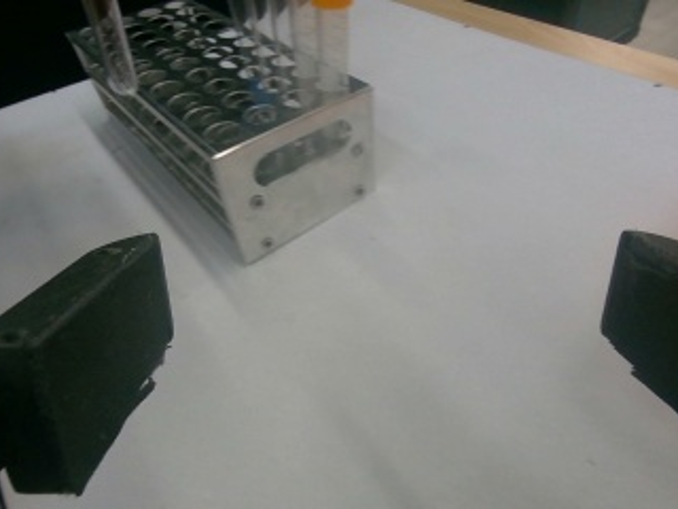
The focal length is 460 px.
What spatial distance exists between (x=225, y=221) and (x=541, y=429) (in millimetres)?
185

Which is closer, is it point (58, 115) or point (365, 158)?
point (365, 158)

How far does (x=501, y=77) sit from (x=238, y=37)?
0.23m

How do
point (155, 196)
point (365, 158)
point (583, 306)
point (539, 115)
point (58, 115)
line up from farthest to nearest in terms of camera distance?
point (58, 115) > point (539, 115) > point (155, 196) > point (365, 158) > point (583, 306)

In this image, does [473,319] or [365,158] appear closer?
[473,319]

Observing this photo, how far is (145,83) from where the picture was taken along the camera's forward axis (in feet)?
0.92

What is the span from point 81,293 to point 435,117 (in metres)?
0.34

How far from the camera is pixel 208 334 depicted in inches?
9.46

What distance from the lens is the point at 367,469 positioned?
0.608ft

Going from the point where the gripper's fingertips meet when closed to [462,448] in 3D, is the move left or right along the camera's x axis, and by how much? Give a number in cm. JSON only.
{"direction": "right", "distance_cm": 3.8}

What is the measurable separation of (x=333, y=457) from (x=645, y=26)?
2553 millimetres

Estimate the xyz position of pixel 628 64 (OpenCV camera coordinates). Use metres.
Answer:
(0.280, -0.184, 0.434)

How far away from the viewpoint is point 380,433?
0.20m

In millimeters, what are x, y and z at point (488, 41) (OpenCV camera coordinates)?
(148, -211, 449)

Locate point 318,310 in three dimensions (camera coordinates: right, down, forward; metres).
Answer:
(-0.010, 0.030, 0.243)

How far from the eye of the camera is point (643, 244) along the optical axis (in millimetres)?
74

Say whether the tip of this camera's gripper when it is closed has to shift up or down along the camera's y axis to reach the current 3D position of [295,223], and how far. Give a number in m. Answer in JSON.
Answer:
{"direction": "up", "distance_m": 0.025}

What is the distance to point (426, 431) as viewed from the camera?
193 mm

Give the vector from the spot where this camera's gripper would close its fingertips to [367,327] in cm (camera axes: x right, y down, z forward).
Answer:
(0.2, 3.1, 12.1)

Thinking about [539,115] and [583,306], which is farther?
[539,115]

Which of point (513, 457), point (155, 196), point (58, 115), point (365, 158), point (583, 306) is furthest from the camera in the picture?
point (58, 115)

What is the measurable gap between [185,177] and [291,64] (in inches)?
3.73

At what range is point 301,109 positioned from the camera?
0.24 meters

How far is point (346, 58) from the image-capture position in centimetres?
24.8

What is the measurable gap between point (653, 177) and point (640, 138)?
0.04 m

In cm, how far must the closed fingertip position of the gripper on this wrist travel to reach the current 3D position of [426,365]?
11.6

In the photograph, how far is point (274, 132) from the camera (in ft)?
0.76
